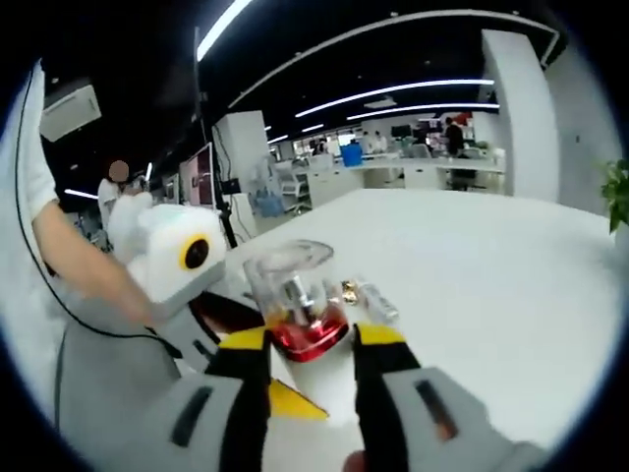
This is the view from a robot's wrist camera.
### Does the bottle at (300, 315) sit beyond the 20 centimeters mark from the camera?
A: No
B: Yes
A

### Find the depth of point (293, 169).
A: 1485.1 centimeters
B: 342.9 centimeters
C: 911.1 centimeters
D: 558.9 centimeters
B

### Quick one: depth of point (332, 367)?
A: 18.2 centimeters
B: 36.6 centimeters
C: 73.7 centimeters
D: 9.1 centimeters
D

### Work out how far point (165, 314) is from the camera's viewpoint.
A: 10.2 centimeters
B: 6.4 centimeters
A

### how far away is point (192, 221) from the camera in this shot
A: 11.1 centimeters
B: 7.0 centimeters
A

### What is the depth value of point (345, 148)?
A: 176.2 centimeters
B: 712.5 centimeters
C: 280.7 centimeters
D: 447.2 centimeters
C

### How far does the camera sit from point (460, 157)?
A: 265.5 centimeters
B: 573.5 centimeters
A

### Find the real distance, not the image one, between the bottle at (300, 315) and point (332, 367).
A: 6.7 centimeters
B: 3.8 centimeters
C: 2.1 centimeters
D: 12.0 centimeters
B

